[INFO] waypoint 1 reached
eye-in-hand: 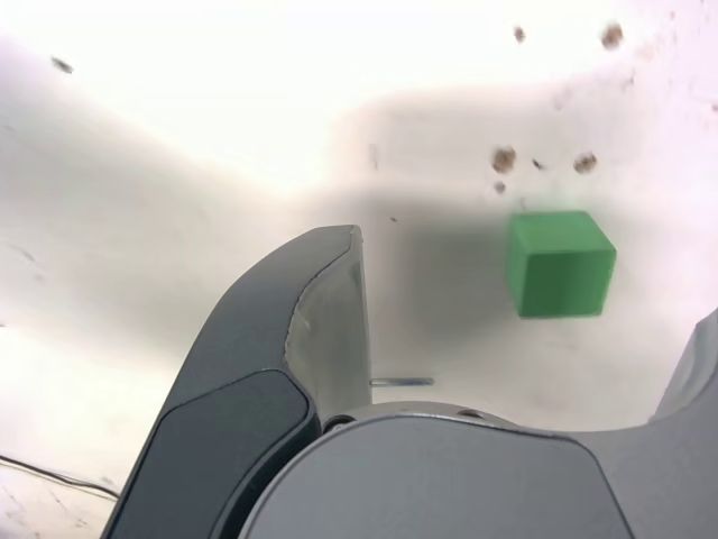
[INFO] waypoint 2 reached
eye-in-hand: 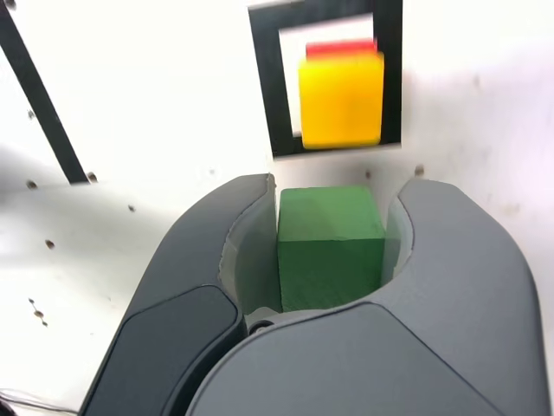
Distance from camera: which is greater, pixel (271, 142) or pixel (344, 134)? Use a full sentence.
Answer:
For pixel (271, 142) versus pixel (344, 134), the deeper object is pixel (271, 142).
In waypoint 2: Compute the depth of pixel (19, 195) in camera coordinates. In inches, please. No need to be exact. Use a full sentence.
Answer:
Pixel (19, 195) is at a depth of 13 inches.
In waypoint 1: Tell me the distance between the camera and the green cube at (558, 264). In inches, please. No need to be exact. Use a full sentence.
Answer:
The photo places the green cube at (558, 264) at a depth of 8 inches.
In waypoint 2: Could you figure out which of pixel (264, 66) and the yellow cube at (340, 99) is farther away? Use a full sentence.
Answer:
Comparing pixel (264, 66) with the yellow cube at (340, 99), the object at greater depth is pixel (264, 66).
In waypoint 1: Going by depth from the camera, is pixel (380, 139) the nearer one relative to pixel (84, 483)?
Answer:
Yes.
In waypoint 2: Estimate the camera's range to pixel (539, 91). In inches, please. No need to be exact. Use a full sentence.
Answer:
The estimated depth of pixel (539, 91) from the camera is 9 inches.
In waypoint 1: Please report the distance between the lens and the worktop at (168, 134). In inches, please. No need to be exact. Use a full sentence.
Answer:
The range from the camera to the worktop at (168, 134) is 9 inches.
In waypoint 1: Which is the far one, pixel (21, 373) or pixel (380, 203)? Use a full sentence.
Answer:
Seen from the camera, of pixel (21, 373) and pixel (380, 203) the further one is pixel (21, 373).
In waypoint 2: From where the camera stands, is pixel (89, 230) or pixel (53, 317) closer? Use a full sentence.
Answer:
Of the two, pixel (89, 230) and pixel (53, 317), the one nearest the camera is pixel (89, 230).
